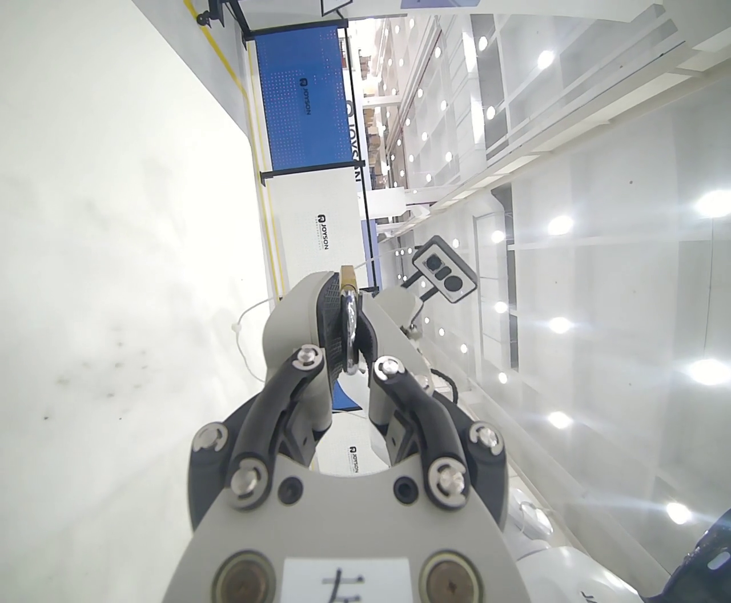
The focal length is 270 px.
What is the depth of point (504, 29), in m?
4.674
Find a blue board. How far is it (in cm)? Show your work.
Pixel: (300, 63)
Edges: (296, 29), (312, 165)
Size in pixels = √((312 - 296)² + (165 - 29)²) = 137 px
True size ≈ 130.2 cm
Depth = focal length × true size / size in pixels = 270 × 130.2 / 137 = 256.6 cm
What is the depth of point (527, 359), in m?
5.802
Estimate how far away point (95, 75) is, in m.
0.202
